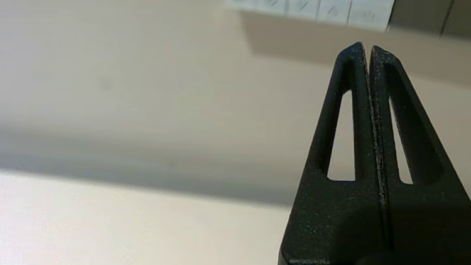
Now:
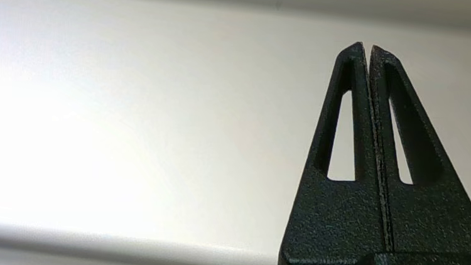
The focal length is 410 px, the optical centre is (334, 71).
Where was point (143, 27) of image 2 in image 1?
out of view
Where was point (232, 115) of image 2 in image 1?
out of view
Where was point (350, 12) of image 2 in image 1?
[273, 179]
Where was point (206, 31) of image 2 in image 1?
[39, 243]
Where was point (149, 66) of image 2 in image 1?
out of view
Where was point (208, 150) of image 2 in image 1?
out of view
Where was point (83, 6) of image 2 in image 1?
out of view
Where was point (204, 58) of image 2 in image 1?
out of view
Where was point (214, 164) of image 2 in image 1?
out of view
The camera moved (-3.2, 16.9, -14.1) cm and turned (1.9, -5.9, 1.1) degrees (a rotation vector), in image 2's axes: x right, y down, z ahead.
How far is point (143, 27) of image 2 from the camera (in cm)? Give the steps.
In image 1: out of view, so can't triangulate
Depth by eye ≈ 42.3 cm
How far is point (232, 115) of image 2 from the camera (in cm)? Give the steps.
In image 1: out of view, so can't triangulate
Depth by eye ≈ 34.5 cm
